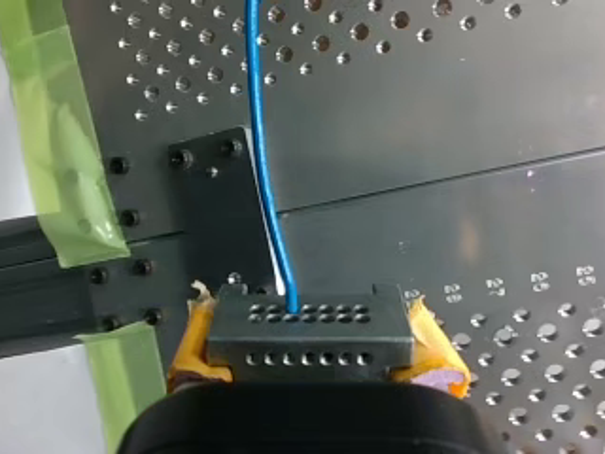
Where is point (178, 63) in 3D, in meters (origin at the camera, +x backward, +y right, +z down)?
(-0.313, -0.067, -0.089)

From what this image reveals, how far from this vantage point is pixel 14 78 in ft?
1.133

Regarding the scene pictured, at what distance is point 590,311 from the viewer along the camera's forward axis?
26.7 centimetres

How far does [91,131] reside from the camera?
0.333m

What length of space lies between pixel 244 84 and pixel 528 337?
0.192 meters

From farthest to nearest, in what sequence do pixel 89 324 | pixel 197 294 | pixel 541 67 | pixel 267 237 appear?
pixel 89 324, pixel 197 294, pixel 267 237, pixel 541 67

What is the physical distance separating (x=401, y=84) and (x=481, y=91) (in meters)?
0.037

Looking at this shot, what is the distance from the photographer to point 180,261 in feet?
1.070

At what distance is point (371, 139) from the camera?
28.8cm

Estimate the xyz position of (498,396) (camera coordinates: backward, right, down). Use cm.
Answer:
(-28.4, 9.8, 8.5)

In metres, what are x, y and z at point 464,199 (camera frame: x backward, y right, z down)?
(-0.278, 0.079, -0.013)

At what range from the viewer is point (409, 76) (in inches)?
11.01

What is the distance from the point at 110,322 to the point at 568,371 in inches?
9.99

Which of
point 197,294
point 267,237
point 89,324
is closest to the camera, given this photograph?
point 267,237

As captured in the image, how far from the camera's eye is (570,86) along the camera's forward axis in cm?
26.1

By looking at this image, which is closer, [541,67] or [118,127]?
[541,67]

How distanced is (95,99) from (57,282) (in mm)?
119

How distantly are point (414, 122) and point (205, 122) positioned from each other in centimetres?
11.3

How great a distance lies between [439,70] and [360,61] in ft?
0.128

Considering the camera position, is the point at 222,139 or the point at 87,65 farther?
the point at 87,65

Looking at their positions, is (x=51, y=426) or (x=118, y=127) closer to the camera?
(x=118, y=127)

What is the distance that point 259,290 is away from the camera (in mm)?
312

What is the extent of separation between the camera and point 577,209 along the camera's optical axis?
0.866 feet
